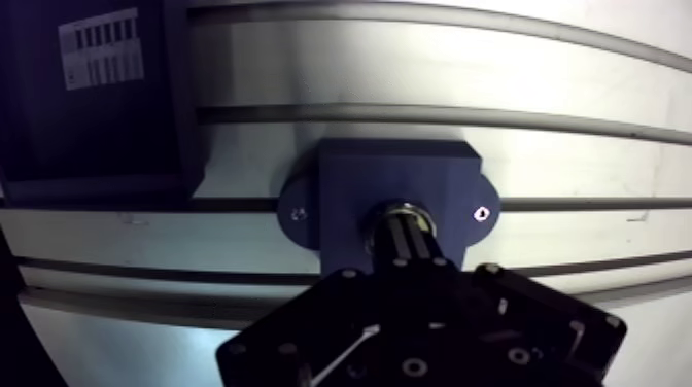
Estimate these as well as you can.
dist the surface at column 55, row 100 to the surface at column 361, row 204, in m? around 0.174 m
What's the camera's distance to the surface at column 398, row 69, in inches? around 7.0 in
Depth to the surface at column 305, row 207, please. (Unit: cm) around 19.7 cm
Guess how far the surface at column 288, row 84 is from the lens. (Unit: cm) around 18.1 cm
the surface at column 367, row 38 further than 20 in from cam no
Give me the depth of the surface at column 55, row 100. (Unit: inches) around 6.8 in
